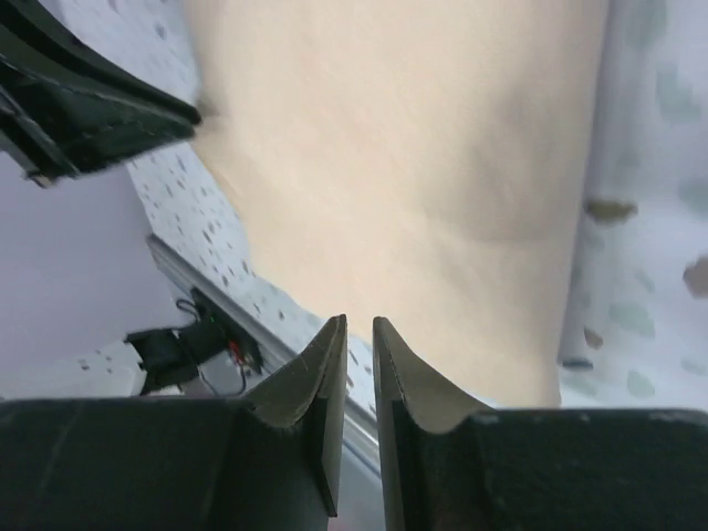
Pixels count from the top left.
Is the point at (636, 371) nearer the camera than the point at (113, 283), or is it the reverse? point at (636, 371)
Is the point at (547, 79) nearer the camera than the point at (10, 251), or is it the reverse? point at (547, 79)
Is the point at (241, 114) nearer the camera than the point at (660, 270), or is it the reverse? point at (660, 270)
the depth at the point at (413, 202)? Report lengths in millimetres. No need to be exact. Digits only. 212
